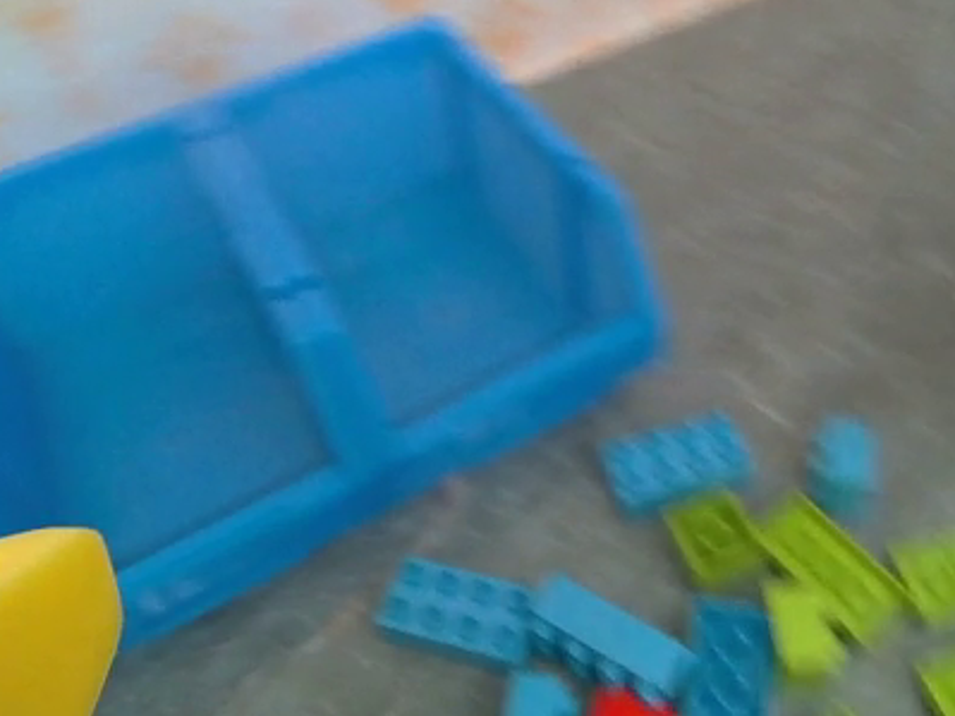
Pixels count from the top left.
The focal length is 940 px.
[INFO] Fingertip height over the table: 312 millimeters
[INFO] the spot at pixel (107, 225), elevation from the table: 65 millimeters
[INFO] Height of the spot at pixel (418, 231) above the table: 0 millimeters
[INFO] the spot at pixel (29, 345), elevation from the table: 16 millimeters
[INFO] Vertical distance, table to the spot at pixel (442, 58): 96 millimeters
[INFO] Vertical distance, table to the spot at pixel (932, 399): 0 millimeters
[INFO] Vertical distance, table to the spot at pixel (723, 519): 18 millimeters
